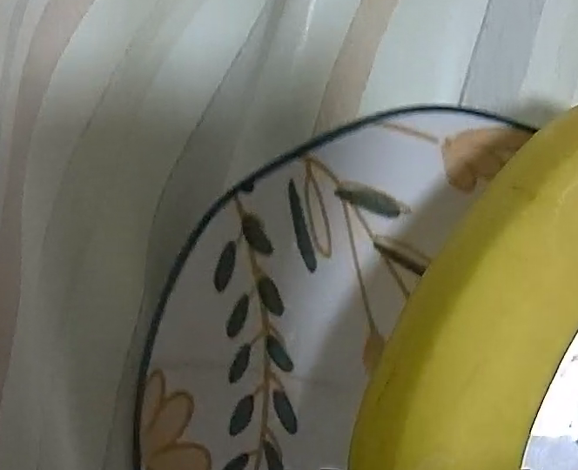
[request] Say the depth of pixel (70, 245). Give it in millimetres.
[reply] I'd say 123 mm.
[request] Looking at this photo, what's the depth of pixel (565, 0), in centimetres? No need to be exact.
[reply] The camera is 13 cm from pixel (565, 0).
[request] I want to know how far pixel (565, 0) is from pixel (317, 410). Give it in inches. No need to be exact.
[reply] Around 5 in, point to point.
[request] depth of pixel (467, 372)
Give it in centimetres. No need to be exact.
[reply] Maybe 8 cm.
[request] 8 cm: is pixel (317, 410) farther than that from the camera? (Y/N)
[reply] Y
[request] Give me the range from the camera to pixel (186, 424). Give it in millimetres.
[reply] 116 mm, roughly.
